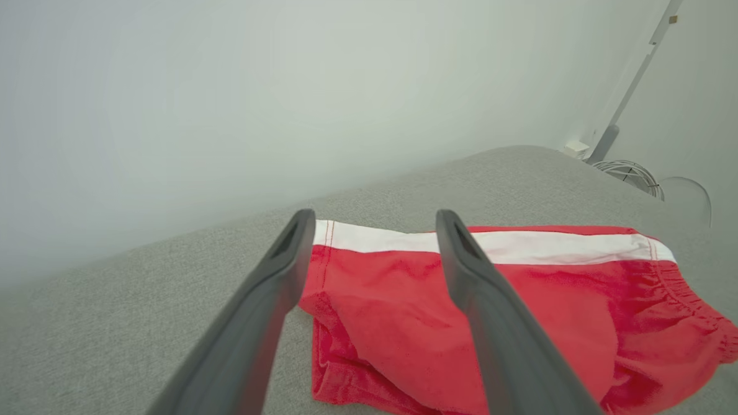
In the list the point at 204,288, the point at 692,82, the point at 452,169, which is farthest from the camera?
the point at 692,82

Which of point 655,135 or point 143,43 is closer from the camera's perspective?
point 143,43

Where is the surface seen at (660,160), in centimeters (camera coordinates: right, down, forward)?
(78.7, -12.6, 78.7)

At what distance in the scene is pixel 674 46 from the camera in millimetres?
695

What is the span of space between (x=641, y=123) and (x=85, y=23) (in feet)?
3.756

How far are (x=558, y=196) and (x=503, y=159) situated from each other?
0.106m

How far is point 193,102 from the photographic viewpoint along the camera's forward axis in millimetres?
311

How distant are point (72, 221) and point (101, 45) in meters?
0.187

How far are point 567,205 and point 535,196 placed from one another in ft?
0.117

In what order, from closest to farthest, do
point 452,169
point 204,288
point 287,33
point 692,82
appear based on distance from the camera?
1. point 204,288
2. point 287,33
3. point 452,169
4. point 692,82

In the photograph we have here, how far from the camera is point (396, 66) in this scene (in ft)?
1.363

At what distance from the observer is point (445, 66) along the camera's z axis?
458 millimetres

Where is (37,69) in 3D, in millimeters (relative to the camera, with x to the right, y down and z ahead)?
(-277, -115, 227)

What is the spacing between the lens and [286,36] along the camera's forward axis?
320 millimetres

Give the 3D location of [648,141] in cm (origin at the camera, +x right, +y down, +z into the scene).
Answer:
(76.6, -18.2, 80.0)

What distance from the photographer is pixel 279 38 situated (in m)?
0.317

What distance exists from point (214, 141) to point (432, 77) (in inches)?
12.78

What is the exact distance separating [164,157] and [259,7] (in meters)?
0.192

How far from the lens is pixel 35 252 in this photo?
0.292 meters

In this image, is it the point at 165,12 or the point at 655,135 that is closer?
the point at 165,12

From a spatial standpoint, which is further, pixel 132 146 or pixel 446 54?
pixel 446 54

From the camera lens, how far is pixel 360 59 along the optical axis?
380 mm

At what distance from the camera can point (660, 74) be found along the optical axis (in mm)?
737
